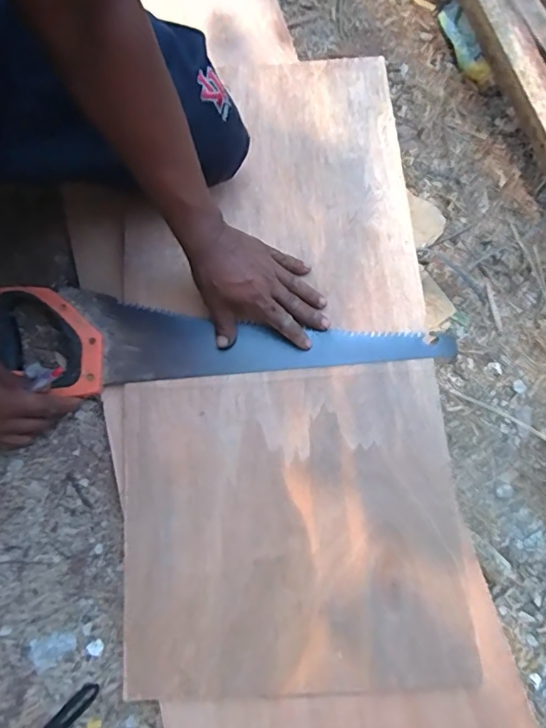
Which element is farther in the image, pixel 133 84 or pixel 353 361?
pixel 353 361

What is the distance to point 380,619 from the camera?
20.70 inches

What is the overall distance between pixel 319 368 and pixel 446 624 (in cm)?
27.5

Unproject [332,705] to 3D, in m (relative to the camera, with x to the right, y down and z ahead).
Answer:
(0.057, 0.326, 0.521)

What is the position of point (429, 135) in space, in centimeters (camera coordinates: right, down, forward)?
(22.6, -33.3, 73.4)

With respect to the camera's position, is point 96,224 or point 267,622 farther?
point 96,224

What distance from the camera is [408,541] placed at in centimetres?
53.5

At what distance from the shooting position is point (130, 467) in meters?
0.55

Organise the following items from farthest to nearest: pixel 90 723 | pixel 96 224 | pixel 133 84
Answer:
pixel 96 224, pixel 90 723, pixel 133 84

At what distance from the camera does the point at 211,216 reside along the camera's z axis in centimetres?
48.7

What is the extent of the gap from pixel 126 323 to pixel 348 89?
41.5 cm

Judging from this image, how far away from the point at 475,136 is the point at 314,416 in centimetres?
50.2

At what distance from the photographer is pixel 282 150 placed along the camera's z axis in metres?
0.63

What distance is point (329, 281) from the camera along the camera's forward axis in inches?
23.31

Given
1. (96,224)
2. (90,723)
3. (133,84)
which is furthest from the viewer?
(96,224)

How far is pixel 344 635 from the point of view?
0.52 meters

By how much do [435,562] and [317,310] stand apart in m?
0.28

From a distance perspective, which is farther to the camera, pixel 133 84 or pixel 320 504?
pixel 320 504

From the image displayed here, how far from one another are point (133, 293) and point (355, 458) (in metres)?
0.31

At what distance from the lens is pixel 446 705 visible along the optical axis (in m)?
0.52

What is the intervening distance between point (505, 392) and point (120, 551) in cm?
48.6

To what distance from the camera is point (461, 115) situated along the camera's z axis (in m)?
0.76

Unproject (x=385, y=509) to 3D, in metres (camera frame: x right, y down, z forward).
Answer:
(0.115, 0.147, 0.543)
